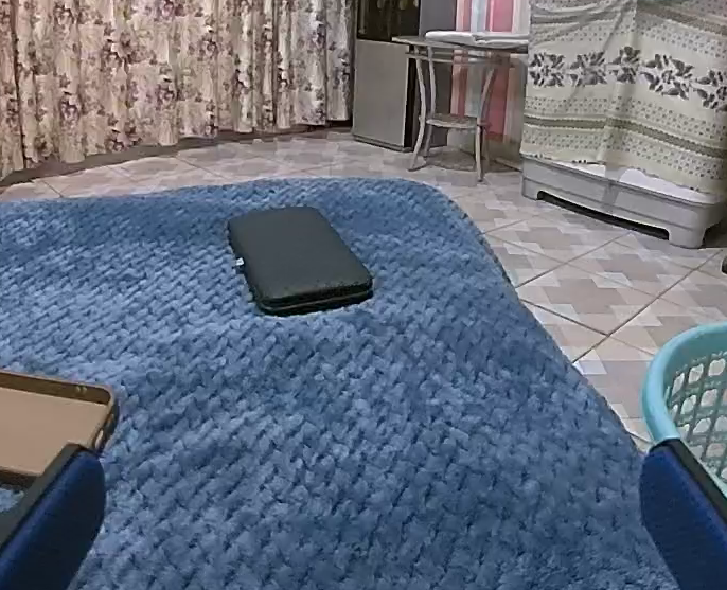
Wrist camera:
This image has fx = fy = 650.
the depth at the point at <205, 412>?

about 1.1 ft

Please determine whether the point at <459, 28> is closer to the camera than the point at <165, 364>. Yes or no?

no

Relative to the camera, is the point at <457, 167> nearer than the point at <124, 481>? Yes or no?

no

